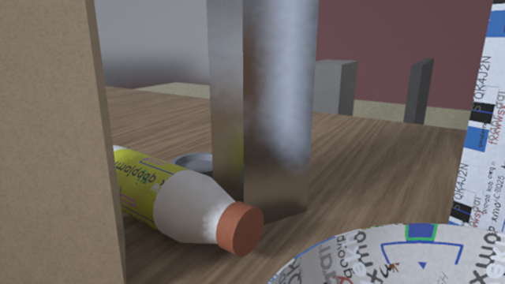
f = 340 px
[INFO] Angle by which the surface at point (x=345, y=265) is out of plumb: 29°
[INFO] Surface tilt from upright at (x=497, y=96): 0°
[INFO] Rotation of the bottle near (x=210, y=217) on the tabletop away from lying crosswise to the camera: 38°
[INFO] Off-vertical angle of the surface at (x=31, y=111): 0°
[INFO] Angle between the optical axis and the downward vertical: 72°
